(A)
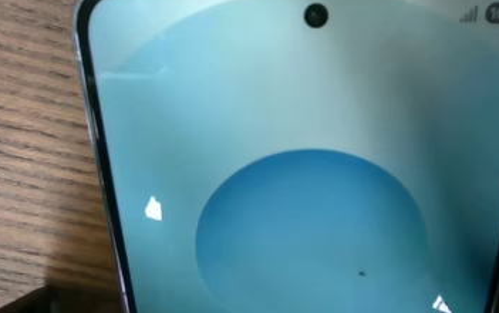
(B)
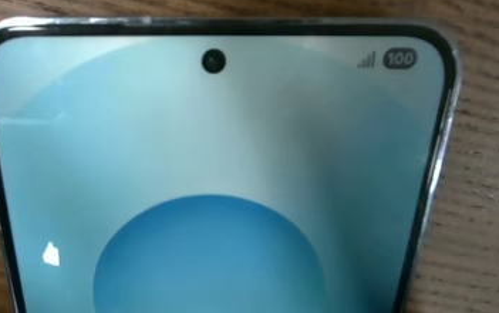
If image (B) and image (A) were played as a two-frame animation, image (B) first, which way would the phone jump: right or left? Right
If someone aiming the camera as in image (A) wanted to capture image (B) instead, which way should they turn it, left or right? Right
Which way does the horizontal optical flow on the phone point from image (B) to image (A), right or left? Right
